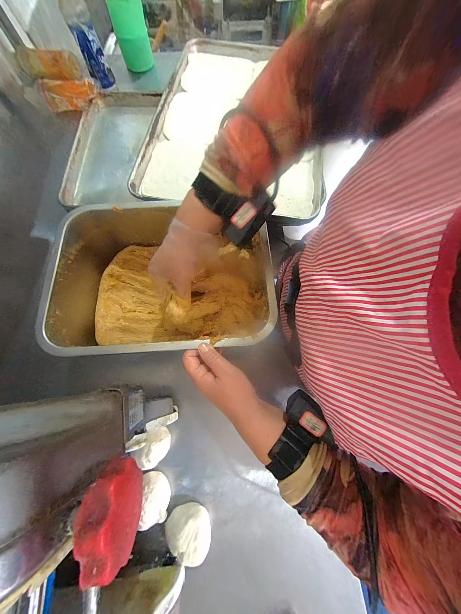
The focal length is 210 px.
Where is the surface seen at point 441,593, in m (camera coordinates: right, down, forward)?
(0.151, 0.205, 0.149)

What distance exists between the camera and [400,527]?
0.599ft

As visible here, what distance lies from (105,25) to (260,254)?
1.923m

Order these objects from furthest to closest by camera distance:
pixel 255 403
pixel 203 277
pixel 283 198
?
pixel 283 198
pixel 203 277
pixel 255 403

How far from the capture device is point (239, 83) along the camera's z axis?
0.597 metres

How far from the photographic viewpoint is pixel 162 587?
28.3 centimetres

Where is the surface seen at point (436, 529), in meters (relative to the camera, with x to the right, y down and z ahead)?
(0.155, 0.168, 0.156)

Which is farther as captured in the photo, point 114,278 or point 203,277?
point 114,278

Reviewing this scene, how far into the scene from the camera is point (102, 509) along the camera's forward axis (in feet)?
0.318

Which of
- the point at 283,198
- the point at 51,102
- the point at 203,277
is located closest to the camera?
the point at 203,277

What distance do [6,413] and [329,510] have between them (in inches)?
11.63

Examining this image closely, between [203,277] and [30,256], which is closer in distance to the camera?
[203,277]

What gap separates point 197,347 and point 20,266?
1.889ft

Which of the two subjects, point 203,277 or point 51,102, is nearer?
point 203,277

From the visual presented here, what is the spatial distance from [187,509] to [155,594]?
8.7cm

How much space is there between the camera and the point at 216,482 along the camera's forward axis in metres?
0.364

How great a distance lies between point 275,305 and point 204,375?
0.469 feet

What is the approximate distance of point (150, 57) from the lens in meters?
0.724

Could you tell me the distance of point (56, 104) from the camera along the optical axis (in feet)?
2.033

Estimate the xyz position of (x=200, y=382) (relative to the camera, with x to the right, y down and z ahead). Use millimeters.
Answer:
(-39, 97, 267)

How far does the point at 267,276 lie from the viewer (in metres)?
0.328

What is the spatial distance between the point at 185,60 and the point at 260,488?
41.65 inches

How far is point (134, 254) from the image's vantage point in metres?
0.440
